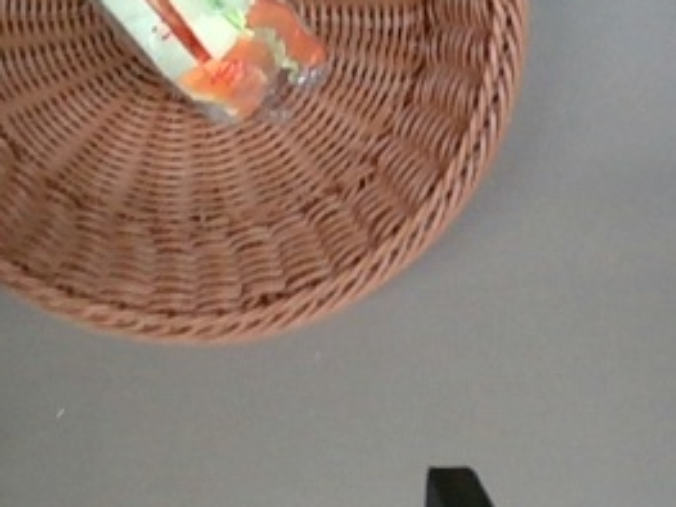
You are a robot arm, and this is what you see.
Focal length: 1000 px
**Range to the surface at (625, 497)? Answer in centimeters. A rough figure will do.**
58

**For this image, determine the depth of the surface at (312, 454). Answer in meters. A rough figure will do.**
0.56

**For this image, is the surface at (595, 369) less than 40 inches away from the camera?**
Yes

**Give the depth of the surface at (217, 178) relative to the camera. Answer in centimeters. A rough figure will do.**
48

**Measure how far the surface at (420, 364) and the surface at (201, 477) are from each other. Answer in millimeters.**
136

